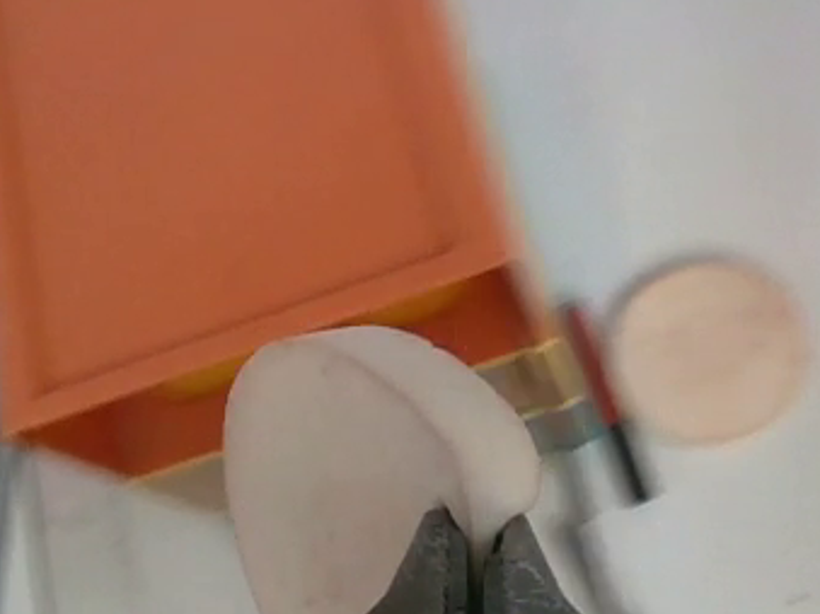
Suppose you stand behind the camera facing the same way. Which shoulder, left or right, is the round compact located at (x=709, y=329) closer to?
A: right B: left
A
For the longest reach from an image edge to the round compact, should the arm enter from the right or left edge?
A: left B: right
A
